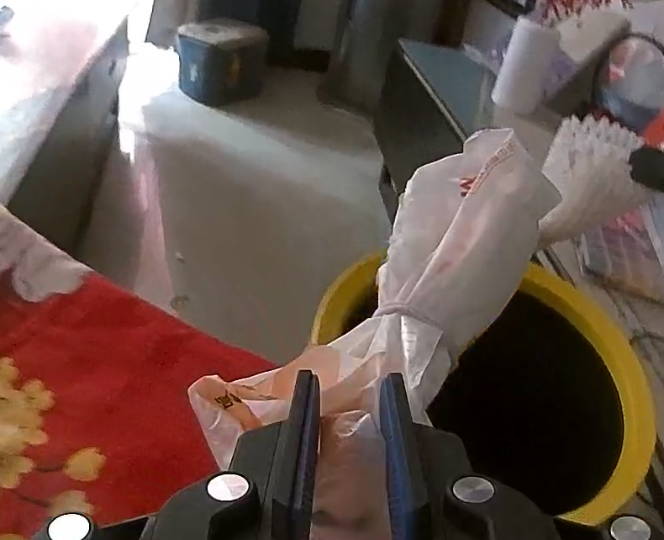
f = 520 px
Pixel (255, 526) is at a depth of 7.5 centimetres.
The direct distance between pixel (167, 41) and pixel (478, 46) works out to 118.6 centimetres.
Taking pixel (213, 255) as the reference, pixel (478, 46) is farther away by 46.1 centimetres.
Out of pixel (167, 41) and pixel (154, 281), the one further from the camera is pixel (167, 41).
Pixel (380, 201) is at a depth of 143.5 centimetres.
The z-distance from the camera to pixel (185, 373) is 22.7 centimetres.
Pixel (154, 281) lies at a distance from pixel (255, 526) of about 105.9 centimetres.
